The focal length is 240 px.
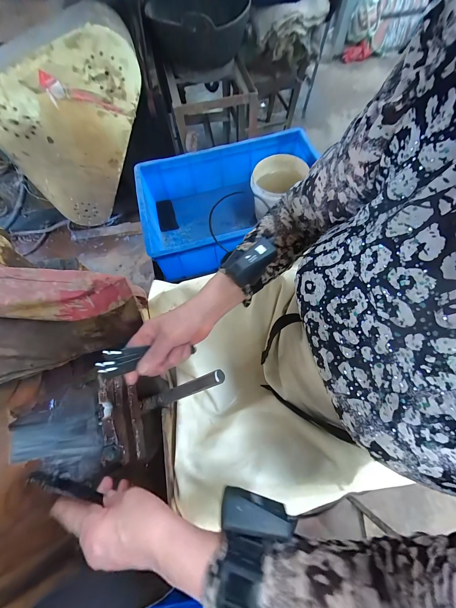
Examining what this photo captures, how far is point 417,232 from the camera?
0.582 feet

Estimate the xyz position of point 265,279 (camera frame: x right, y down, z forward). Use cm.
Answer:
(5.6, -3.7, 36.3)

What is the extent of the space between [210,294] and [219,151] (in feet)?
1.953

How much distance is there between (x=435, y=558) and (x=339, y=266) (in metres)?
0.239

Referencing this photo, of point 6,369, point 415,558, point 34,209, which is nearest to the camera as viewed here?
point 415,558

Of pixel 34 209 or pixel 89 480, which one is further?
pixel 34 209

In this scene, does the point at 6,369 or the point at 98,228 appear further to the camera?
the point at 98,228

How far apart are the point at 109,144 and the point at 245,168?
25.30 inches

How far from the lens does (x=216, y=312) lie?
1.098ft

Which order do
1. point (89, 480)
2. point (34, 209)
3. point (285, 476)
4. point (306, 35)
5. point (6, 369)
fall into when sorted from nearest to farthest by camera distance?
point (285, 476) < point (6, 369) < point (89, 480) < point (306, 35) < point (34, 209)

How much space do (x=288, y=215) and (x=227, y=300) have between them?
14.8 cm

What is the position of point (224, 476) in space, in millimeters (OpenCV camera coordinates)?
(-5, 240, 337)

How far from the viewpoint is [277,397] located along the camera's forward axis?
0.421m

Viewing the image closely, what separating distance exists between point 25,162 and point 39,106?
0.846 feet

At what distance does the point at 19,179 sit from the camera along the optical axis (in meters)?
1.387

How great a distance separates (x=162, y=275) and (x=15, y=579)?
56.9cm

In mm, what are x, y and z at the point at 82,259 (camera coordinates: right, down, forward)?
(-898, -278, 1503)

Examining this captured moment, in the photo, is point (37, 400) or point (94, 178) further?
point (94, 178)

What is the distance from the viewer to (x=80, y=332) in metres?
0.512

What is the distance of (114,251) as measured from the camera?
154.4 cm

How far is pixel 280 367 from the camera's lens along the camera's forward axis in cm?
40.6

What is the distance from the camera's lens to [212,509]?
320mm

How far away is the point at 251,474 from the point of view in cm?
33.5
